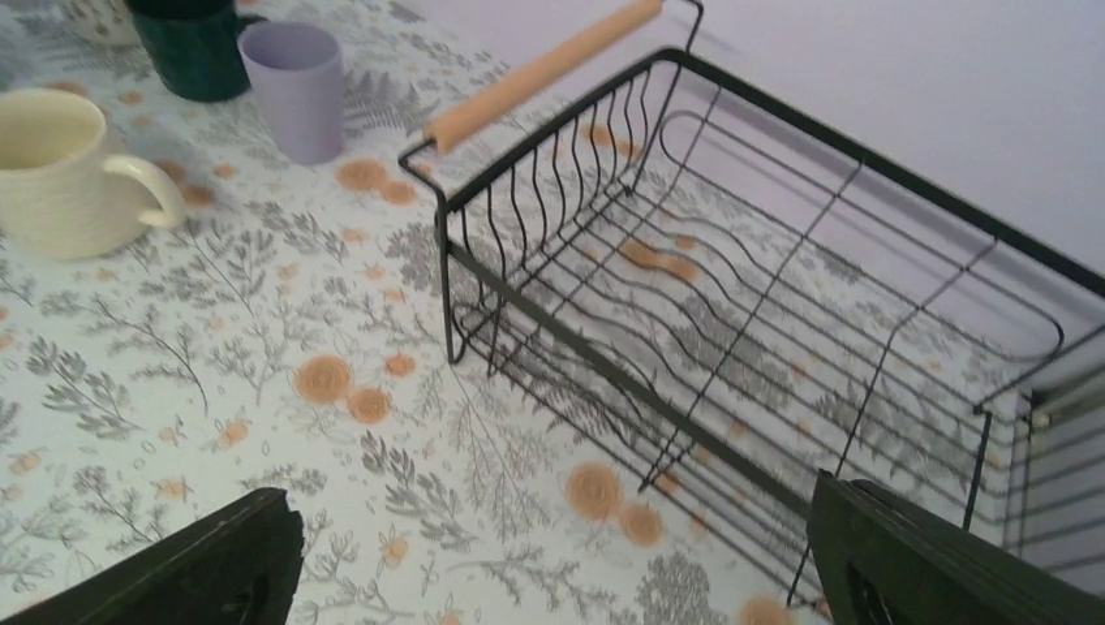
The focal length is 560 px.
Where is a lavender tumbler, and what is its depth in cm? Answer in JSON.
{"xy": [289, 51], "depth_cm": 49.2}
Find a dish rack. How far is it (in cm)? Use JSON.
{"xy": [661, 287], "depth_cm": 52.7}
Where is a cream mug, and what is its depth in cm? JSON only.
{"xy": [78, 208], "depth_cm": 39.7}
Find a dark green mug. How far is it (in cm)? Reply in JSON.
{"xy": [189, 29], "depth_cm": 48.7}
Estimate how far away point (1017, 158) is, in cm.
46.0
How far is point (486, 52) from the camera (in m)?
0.693
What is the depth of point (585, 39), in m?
0.372
